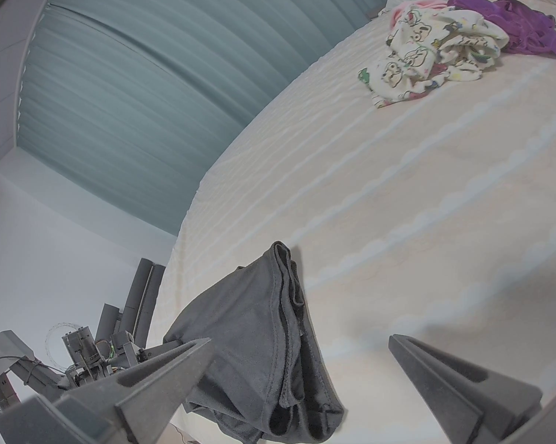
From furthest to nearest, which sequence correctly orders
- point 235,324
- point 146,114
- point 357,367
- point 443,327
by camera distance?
point 146,114 → point 235,324 → point 357,367 → point 443,327

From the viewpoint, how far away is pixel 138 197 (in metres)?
1.945

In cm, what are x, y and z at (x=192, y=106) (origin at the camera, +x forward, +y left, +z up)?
(137.5, 68.6, 92.8)

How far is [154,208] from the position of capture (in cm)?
207.2

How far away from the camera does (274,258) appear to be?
0.725 feet

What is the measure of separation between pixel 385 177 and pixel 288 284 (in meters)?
0.163

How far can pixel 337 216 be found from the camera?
0.224 metres

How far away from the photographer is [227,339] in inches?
8.92

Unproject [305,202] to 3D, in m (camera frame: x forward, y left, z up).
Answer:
(0.290, -0.041, 0.030)

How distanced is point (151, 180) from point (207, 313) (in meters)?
2.036

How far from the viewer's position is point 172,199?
2.026 m

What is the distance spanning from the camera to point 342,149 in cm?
28.6

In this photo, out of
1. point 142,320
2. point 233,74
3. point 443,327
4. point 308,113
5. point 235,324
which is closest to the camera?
point 443,327

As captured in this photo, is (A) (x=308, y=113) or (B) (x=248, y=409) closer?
(B) (x=248, y=409)

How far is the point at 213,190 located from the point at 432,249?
88.0cm

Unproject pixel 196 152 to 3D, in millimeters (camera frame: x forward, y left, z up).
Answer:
(1678, 748, 639)

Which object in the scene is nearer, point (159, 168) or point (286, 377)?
point (286, 377)

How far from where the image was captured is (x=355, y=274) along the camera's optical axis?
168 mm

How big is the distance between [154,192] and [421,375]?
2386 mm

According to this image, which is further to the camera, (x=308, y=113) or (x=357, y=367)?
(x=308, y=113)

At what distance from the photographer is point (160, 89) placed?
1.247m

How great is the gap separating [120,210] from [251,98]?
1981 millimetres

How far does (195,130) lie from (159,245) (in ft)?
4.806
